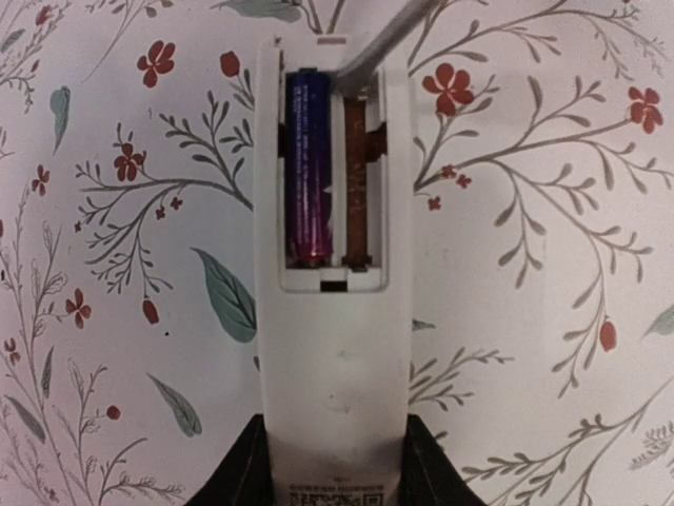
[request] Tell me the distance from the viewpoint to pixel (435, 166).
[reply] Its depth is about 94 mm.
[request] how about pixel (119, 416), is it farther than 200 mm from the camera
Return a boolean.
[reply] False
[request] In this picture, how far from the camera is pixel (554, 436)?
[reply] It's about 93 mm away.
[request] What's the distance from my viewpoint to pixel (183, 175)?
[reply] The camera is 102 mm from pixel (183, 175).
